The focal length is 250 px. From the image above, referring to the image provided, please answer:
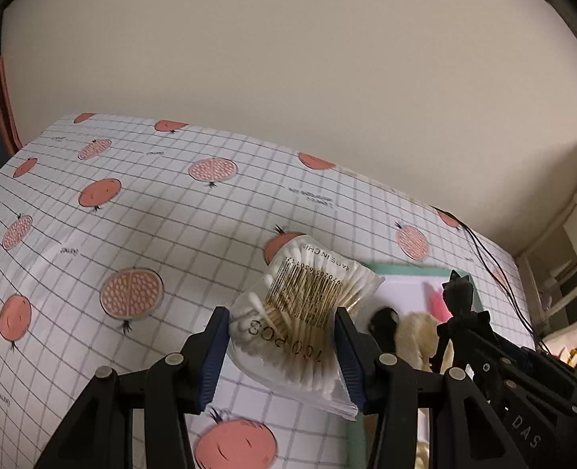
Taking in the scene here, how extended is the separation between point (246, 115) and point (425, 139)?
0.34 metres

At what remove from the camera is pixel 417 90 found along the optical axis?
13.17 inches

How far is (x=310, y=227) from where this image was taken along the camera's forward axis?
31.4cm

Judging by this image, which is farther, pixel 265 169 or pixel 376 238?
pixel 265 169

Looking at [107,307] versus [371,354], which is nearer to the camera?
[371,354]

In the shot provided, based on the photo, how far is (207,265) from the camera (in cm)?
24.7

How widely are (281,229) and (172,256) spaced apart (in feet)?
0.44

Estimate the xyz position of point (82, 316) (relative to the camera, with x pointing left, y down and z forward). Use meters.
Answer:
(0.207, 0.079, 0.171)

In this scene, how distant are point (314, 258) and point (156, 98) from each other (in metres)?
0.52

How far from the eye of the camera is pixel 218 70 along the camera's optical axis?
1.236 feet

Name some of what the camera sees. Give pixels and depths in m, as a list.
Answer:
- table (200, 224): 0.279 m

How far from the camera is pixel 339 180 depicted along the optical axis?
1.302ft

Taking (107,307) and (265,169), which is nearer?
(107,307)

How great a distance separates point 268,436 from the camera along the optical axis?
15.4 cm

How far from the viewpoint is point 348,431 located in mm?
165

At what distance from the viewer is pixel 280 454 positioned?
0.473ft

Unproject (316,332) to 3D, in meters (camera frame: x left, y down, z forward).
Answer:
(-0.014, 0.047, 0.111)

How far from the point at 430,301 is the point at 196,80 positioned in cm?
55.2
